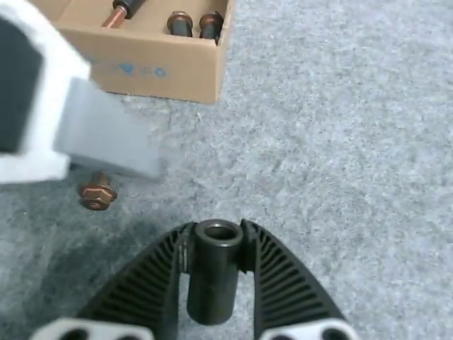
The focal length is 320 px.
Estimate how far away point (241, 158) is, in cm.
21.0
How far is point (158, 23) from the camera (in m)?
0.277
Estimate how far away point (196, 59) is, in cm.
20.0
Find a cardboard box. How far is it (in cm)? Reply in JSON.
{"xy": [136, 58], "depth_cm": 20.5}
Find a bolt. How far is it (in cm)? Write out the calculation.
Location: (96, 194)
Endpoints: (84, 206), (109, 182)
Size in the image = √((109 - 84)² + (206 - 182)²) = 35 px
Real size ≈ 1.9 cm
Distance from the camera = focal length × real size / size in the image = 320 × 1.9 / 35 = 17.4 cm
